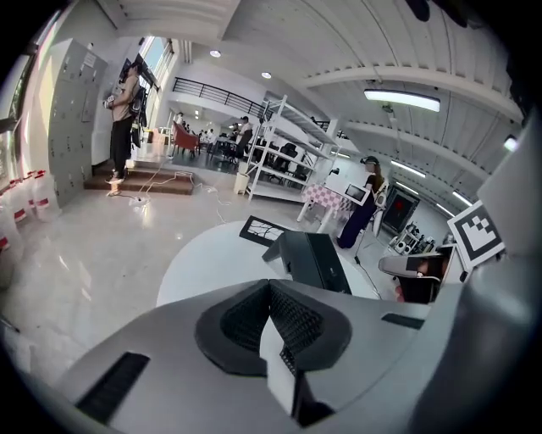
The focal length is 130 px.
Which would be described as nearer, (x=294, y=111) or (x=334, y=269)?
(x=334, y=269)

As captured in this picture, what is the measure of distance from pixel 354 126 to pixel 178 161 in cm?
456.0

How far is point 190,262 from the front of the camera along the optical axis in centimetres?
20.8

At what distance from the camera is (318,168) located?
3306 millimetres

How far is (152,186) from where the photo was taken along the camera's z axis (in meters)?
1.40

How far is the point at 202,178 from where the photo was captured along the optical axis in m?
2.22

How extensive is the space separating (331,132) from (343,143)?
2.33 meters

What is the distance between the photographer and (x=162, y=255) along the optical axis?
0.83m

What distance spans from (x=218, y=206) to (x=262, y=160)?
1.09m

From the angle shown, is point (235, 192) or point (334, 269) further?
point (235, 192)

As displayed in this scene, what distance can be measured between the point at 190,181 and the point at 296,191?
8.660 feet

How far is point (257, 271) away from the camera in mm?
243

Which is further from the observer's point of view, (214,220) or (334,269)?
(214,220)

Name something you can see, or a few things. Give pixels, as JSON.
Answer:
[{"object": "person", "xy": [125, 119]}]

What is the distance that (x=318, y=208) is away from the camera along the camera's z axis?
3.45m

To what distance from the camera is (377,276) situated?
62.32 inches

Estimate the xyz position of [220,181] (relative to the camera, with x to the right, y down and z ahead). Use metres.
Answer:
(-0.924, -0.763, 2.421)

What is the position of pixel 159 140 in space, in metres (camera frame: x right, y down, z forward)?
(-4.408, -3.285, 3.835)
